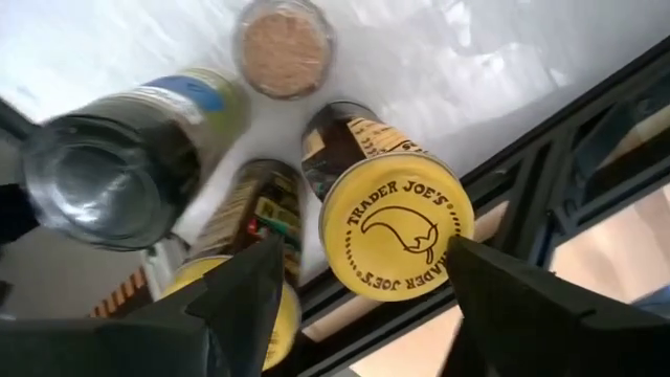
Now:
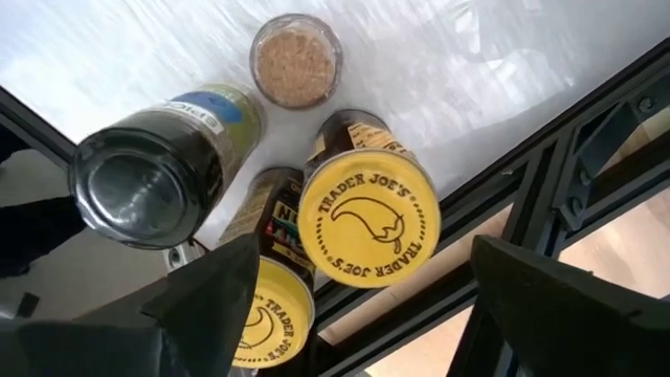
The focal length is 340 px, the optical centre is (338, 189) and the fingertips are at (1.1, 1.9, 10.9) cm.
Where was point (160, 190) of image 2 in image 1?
[129, 187]
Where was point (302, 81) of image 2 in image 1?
[290, 68]
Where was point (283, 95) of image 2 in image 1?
[269, 83]
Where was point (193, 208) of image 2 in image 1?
[164, 207]
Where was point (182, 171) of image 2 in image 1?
[153, 167]
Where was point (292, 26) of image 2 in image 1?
[282, 7]
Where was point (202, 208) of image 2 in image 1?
[175, 206]
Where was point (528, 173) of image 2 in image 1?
[522, 172]
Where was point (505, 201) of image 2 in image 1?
[496, 200]
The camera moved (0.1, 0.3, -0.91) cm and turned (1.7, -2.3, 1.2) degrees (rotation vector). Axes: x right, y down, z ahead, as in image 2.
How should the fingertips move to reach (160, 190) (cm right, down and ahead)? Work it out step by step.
In image 1: (129, 187)
Lens distortion: small
With the camera's turn undone = (129, 187) rotated by (-1.7, 2.3, -1.2) degrees = (147, 201)
Parallax in x = 147 - 160 = -13 px
Pixels from centre = 147 - 338 = -191 px
Depth = (focal length * move right - pixels from centre * move ahead) / parallax = (340 * 0.1 - (-191) * (-0.91)) / (-13) = (34 - 173.81) / (-13) = -139.81 / (-13) = 10.8 cm
Right of the camera = (x - centre x) * depth / focal length = (160 - 338) * 10.8 / 340 = -5.7 cm
Down from the camera = (y - centre y) * depth / focal length = (190 - 189) * 10.8 / 340 = 0.0 cm
Offset = (right, down, depth) - fingertips = (-5.7, 0.0, 10.8) - (1.1, 1.9, 10.9) = (-6.8, -1.9, -0.1) cm
Between the fingers? no
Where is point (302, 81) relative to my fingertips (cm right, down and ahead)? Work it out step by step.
In image 1: (290, 68)
Lens distortion: small
With the camera's turn undone = (290, 68) rotated by (-1.7, 2.3, -1.2) degrees = (302, 81)
Parallax in x = 302 - 302 = 0 px, too small to triangulate
Estimated depth ≈ 13.8 cm
Right of the camera = (x - centre x) * depth / focal length = (302 - 338) * 13.8 / 340 = -1.5 cm
Down from the camera = (y - centre y) * depth / focal length = (81 - 189) * 13.8 / 340 = -4.4 cm
Offset = (right, down, depth) - fingertips = (-1.5, -4.4, 13.8) - (1.1, 1.9, 10.9) = (-2.6, -6.3, 2.9) cm
Between the fingers? no
